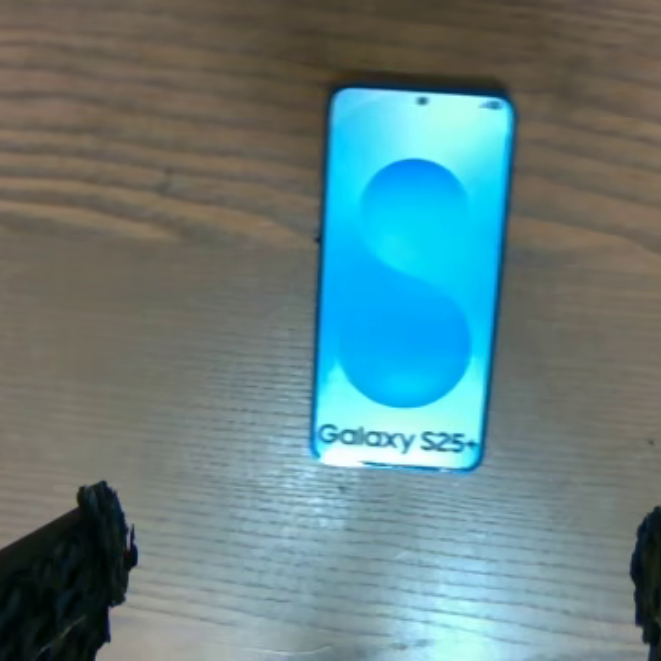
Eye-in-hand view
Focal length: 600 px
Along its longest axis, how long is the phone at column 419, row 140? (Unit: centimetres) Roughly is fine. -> about 16 cm
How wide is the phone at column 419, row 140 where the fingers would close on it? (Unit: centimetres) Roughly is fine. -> about 7 cm
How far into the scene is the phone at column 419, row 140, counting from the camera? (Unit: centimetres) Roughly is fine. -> about 24 cm
